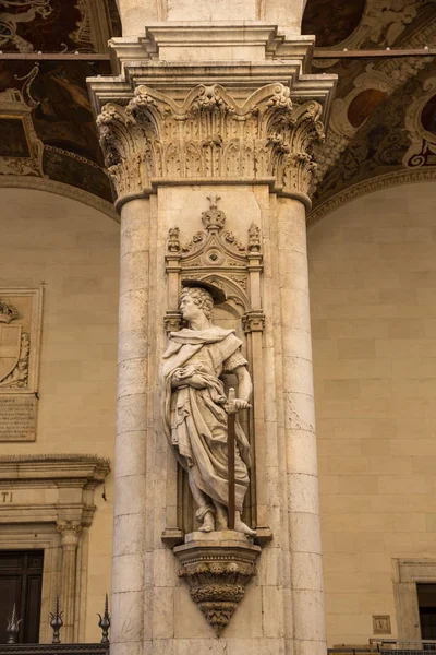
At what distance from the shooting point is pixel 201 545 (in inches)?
296

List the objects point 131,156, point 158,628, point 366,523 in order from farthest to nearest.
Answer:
point 366,523 > point 131,156 > point 158,628

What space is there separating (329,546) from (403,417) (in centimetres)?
207

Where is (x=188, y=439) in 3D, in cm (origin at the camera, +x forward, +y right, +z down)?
(775, -22, 83)

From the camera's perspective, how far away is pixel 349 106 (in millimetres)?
14406

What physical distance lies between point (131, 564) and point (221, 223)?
2885mm

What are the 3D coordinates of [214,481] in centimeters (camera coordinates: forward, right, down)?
(763, -3, 113)

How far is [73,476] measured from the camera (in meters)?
13.7

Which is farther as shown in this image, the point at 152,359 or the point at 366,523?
the point at 366,523

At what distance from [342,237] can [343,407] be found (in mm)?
2601

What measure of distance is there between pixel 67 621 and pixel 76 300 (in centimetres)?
447

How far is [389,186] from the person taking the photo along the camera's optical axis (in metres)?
15.6

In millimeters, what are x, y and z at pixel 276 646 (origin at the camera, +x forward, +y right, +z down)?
(7543, 423, 2311)

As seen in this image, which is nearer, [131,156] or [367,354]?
[131,156]

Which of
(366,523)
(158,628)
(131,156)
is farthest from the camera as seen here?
(366,523)

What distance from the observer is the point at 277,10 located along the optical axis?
9.55m

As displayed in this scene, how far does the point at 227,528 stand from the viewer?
762 centimetres

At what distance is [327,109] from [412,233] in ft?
20.6

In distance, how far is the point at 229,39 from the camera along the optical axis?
362 inches

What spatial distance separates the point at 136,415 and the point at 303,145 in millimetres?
2836

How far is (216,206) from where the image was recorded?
8789 mm

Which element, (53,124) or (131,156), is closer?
(131,156)

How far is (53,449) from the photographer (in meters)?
14.1
